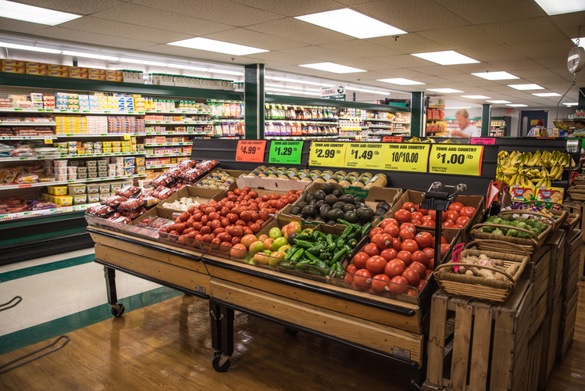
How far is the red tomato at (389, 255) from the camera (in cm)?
220.3
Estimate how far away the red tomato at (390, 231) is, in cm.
240.4
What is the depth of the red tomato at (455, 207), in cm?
266.0
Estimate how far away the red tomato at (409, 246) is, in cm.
223.8
